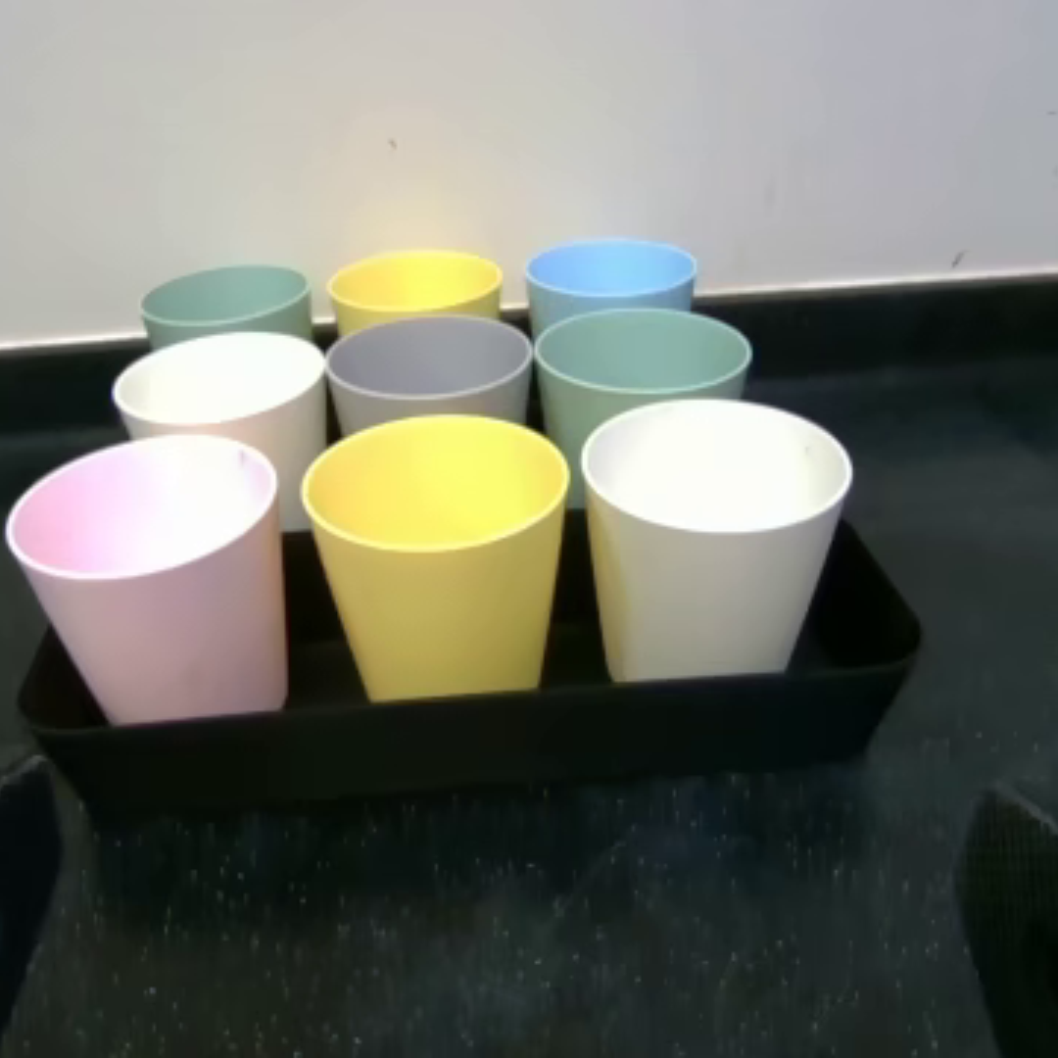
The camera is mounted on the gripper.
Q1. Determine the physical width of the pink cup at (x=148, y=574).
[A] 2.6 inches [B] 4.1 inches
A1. A

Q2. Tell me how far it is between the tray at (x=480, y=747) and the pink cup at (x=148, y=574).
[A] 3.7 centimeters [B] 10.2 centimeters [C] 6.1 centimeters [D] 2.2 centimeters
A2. B

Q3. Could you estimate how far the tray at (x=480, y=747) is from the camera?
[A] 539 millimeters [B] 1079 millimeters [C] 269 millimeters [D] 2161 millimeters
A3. C

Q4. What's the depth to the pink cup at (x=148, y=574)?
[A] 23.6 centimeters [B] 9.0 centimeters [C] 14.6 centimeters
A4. A

